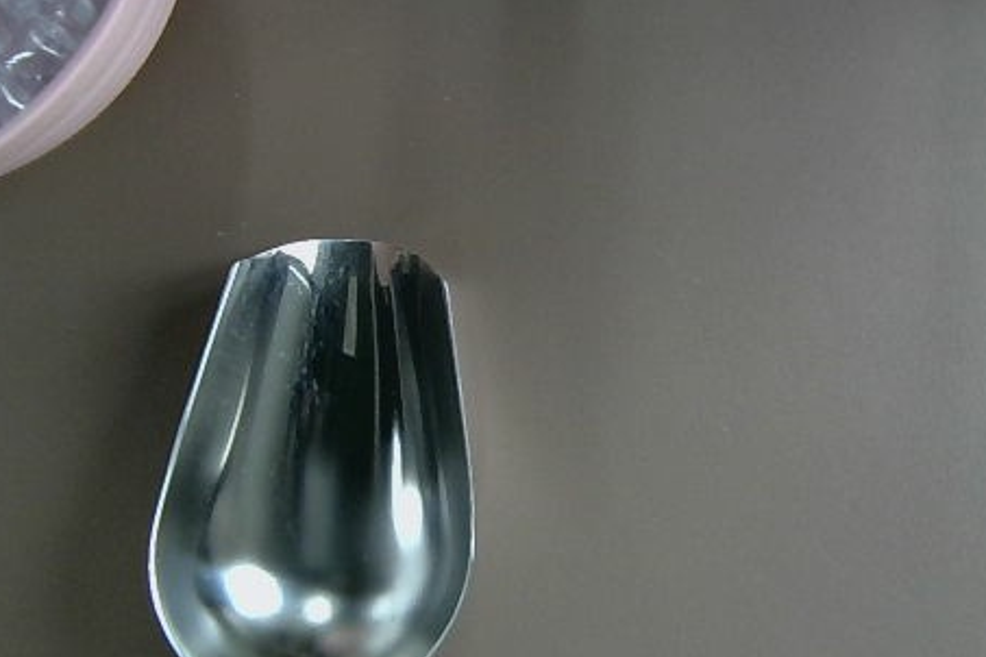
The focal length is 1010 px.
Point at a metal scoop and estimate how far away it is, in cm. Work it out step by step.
Pixel: (312, 538)
Opposite edges: (151, 544), (471, 544)
Apparent size = 471 − 151 = 320 px
True size ≈ 9.7 cm
Depth = focal length × true size / apparent size = 1010 × 9.7 / 320 = 30.6 cm
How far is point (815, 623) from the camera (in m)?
0.351
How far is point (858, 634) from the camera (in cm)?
35.1
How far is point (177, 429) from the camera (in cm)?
34.3
